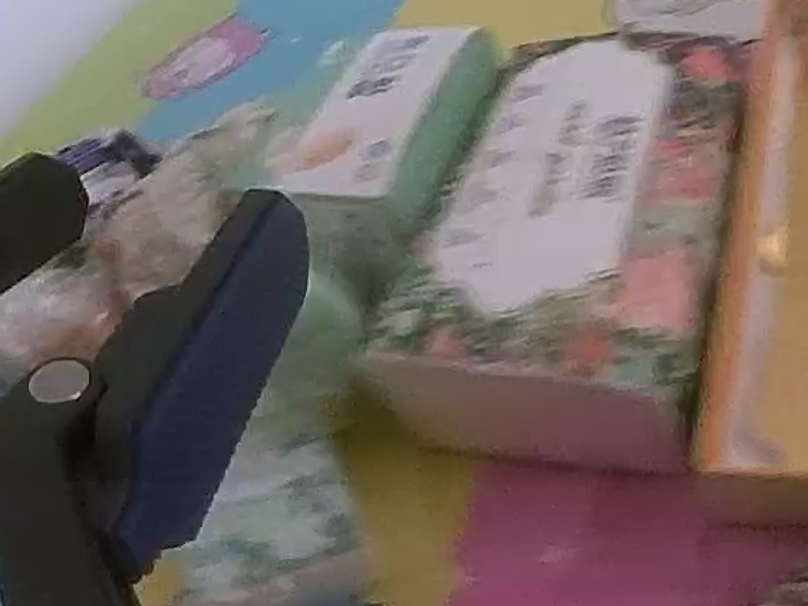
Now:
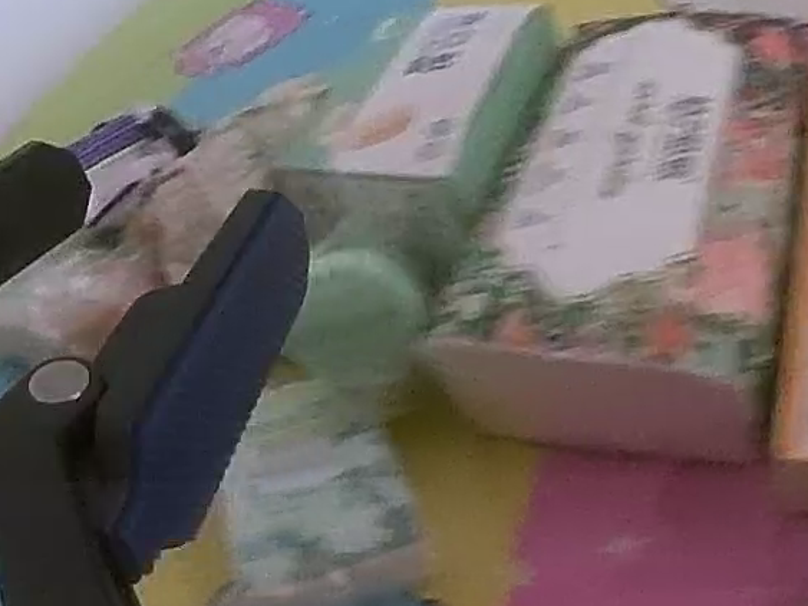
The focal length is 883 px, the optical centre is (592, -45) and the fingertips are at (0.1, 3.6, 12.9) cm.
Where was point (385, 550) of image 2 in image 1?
[327, 556]
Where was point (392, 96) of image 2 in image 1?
[334, 120]
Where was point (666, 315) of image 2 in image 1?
[588, 330]
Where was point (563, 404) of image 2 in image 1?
[491, 416]
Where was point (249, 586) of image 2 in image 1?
[202, 591]
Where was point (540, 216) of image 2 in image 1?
[470, 234]
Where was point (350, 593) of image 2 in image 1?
[296, 598]
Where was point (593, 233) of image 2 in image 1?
[521, 251]
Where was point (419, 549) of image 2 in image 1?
[361, 555]
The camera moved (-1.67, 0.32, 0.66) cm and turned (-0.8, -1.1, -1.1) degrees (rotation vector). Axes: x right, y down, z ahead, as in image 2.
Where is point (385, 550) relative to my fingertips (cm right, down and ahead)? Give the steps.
In image 1: (327, 556)
Lens distortion: too large to triangulate
Estimated depth: about 18.2 cm
Right of the camera: about -5.3 cm
Down from the camera: about 15.1 cm
From the fingertips = (right, down, depth) - fingertips = (-5.3, 15.1, 18.2) - (0.1, 3.6, 12.9) = (-5.4, 11.5, 5.3) cm
Between the fingers? no
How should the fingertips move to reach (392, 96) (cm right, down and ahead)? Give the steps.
In image 1: (334, 120)
Lens distortion: too large to triangulate
Estimated depth: about 27.7 cm
Right of the camera: about -6.5 cm
Down from the camera: about 4.5 cm
From the fingertips = (right, down, depth) - fingertips = (-6.5, 4.5, 27.7) - (0.1, 3.6, 12.9) = (-6.6, 0.9, 14.8) cm
Between the fingers? no
